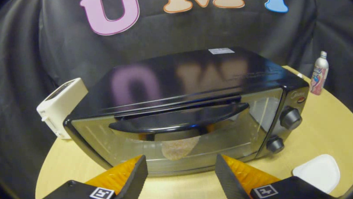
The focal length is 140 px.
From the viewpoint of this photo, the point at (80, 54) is 57.2 centimeters away.
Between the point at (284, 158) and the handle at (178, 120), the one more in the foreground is the handle at (178, 120).
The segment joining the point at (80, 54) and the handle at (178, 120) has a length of 72.0 centimeters.
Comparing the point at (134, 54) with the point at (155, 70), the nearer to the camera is the point at (155, 70).
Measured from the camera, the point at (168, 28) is 52.7 centimeters away.
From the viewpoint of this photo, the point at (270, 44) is 55.4 centimeters away.
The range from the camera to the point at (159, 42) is 56.6 centimeters.
